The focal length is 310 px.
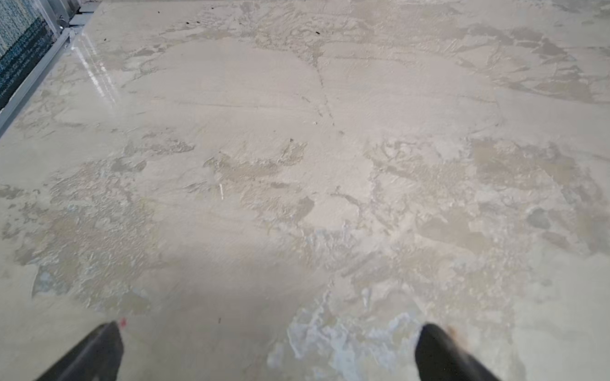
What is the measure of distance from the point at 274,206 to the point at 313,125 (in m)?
0.074

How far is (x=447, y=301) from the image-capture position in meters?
0.177

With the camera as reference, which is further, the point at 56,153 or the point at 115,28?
the point at 115,28

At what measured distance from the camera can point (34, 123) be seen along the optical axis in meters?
0.225

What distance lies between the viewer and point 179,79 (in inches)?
10.31

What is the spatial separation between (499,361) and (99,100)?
31.6cm

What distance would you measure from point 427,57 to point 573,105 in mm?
113

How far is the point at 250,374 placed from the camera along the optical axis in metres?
0.151

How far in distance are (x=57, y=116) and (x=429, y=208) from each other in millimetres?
292

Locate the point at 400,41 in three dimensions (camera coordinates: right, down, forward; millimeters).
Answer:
(92, -138, 305)

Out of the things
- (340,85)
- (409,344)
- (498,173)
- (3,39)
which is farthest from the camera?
(3,39)

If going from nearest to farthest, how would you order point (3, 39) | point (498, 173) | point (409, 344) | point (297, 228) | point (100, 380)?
1. point (100, 380)
2. point (409, 344)
3. point (297, 228)
4. point (498, 173)
5. point (3, 39)

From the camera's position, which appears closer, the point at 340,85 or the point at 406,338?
the point at 406,338

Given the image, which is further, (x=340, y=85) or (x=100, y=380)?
(x=340, y=85)

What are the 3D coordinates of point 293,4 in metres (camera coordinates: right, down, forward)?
(-0.015, -0.200, 0.339)

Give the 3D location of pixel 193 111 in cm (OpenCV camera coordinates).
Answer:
(-9.3, -6.1, 24.2)

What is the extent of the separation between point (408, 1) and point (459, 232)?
10.59 inches

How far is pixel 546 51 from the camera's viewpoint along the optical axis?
0.997 feet

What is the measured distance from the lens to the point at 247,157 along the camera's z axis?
0.219m

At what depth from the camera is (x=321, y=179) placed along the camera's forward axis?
21.3 centimetres

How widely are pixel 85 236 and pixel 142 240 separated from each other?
3.7 centimetres

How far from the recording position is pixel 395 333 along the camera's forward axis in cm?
16.7

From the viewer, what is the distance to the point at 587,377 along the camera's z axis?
16.4 cm
